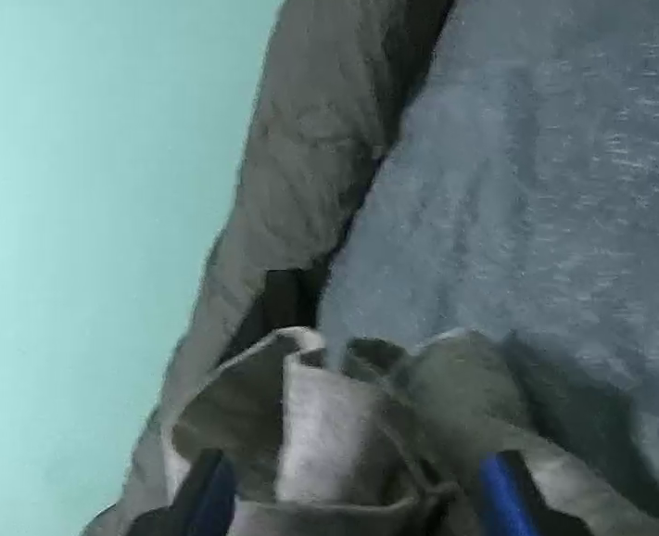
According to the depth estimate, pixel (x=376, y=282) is 61.5 cm from the camera.
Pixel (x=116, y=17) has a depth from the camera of 111.1 cm.
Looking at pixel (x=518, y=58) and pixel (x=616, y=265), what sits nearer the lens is pixel (x=616, y=265).
